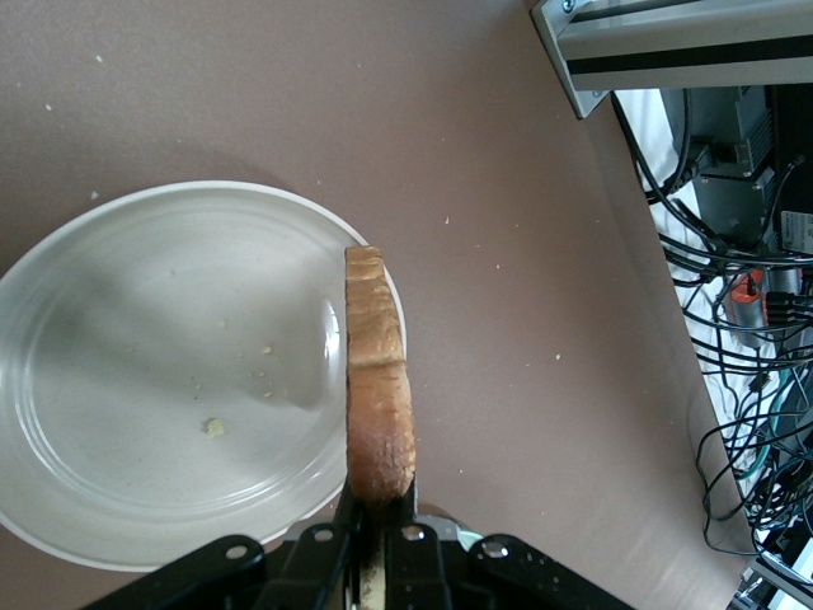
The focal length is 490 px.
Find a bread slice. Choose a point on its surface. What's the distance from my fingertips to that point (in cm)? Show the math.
Where the fingertips would meet: pixel (379, 496), depth ~ 16.4 cm
Bread slice: pixel (379, 400), depth ~ 12.8 cm
Forward = object depth - fingertip depth = 12.8 - 16.4 = -3.6 cm
Right of the fingertips ~ 0.2 cm
Down from the fingertips ~ -3.9 cm
Distance = sqrt(forward**2 + right**2 + down**2) = sqrt((-3.6)**2 + 0.2**2 + (-3.9)**2) = 5.3 cm
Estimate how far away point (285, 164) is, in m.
0.24
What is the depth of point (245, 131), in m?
0.23
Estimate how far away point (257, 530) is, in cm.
28.8
